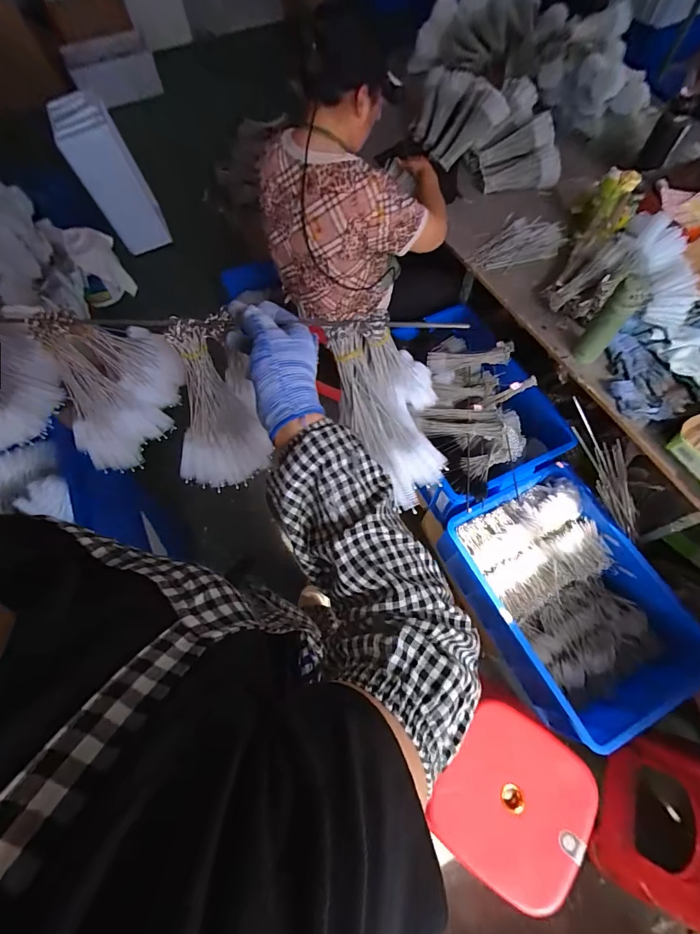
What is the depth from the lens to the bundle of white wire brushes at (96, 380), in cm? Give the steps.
Edge pixels: (105, 329), (105, 470)
Actual size across the line of sight ≈ 18.4 cm
Apparent size = 470 - 329 = 141 px
Focal length ≈ 390 px
Distance = focal length × actual size / apparent size = 390 × 18.4 / 141 = 50.9 cm
